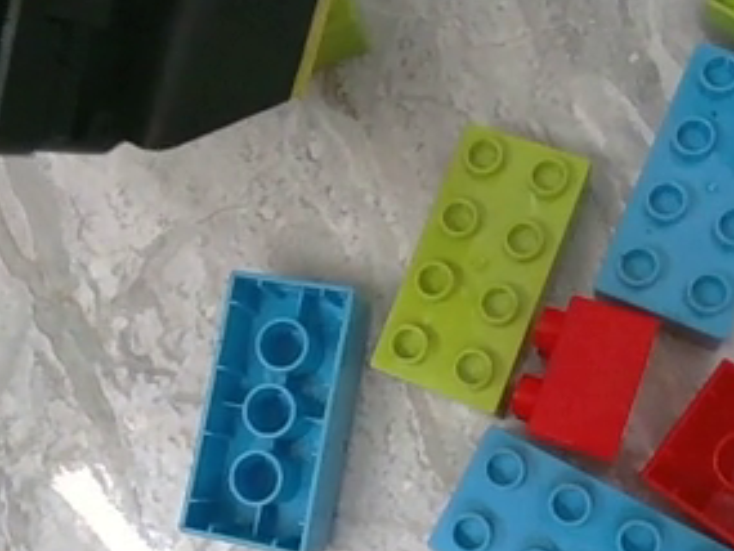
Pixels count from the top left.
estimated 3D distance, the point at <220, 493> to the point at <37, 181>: 4 inches
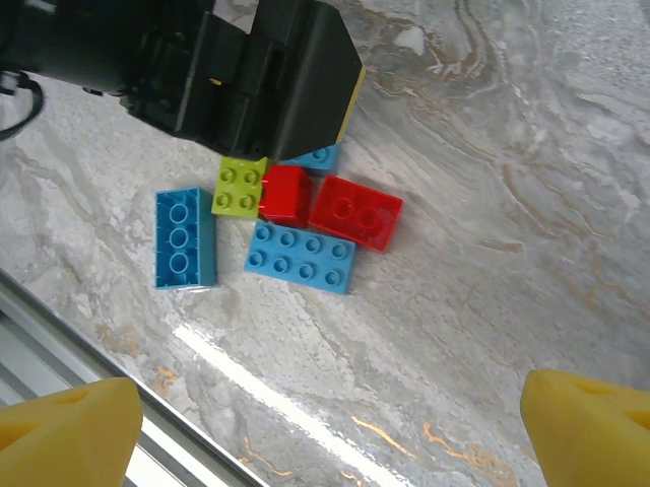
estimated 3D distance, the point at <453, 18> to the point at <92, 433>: 11 inches
